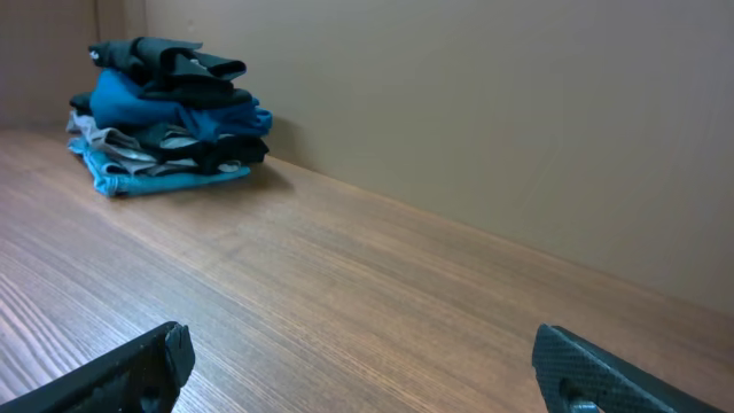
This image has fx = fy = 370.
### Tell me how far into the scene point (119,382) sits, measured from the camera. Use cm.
roughly 6.9 cm

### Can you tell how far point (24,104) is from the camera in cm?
roughly 74.8 cm

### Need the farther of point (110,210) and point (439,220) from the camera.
point (439,220)

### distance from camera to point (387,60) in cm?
roughly 60.9 cm

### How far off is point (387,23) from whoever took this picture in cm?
roughly 58.9 cm

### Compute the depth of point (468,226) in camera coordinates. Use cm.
roughly 62.7 cm

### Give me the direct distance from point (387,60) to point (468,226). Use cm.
roughly 30.7 cm

